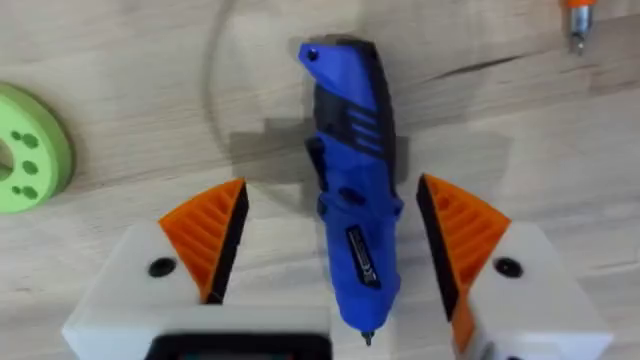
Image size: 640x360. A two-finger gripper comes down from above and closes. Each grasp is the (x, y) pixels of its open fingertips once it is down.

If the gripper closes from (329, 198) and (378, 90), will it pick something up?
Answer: No

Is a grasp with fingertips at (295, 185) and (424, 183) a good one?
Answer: Yes

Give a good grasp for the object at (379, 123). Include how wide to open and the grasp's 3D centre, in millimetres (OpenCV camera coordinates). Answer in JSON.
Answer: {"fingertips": [[301, 198], [416, 183]], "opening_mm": 79, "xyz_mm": [23, 11, 248]}

